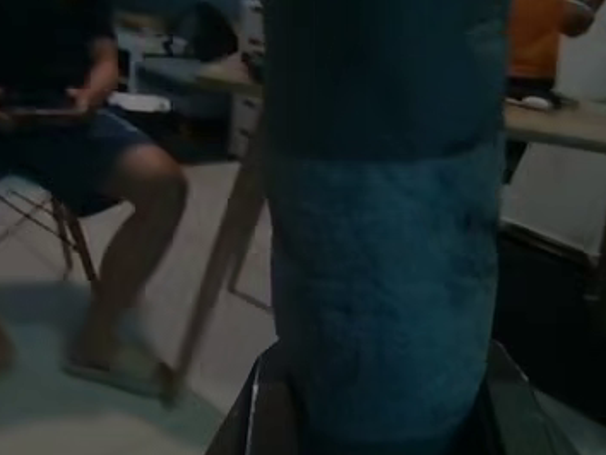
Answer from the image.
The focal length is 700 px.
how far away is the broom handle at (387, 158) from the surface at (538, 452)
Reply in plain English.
About 3.5 cm.
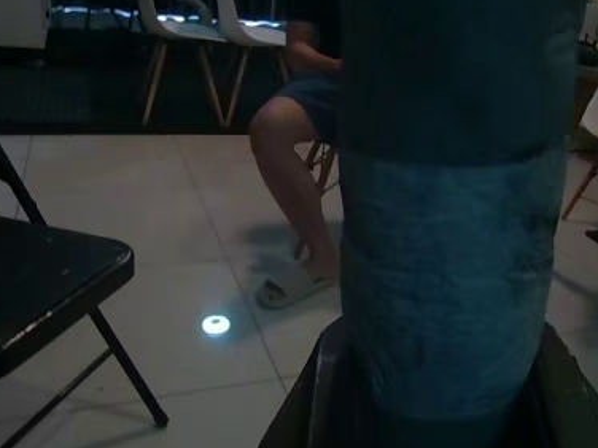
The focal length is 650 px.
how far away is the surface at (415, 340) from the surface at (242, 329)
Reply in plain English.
About 142.0 cm.
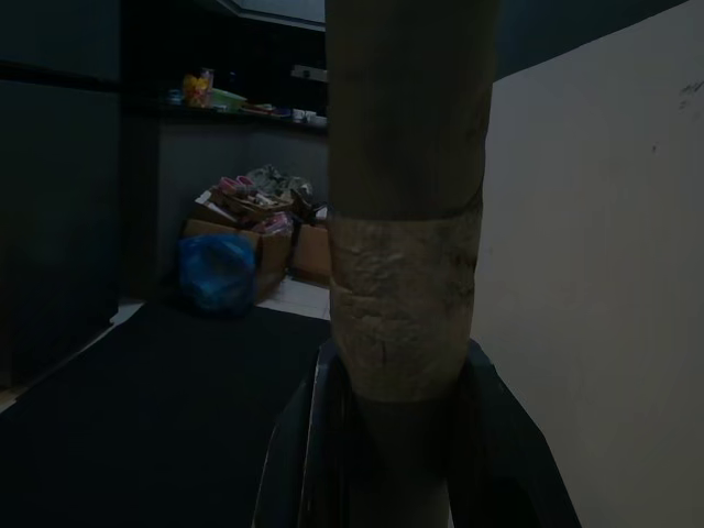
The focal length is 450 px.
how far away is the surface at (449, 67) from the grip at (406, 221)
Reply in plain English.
About 2.2 cm.
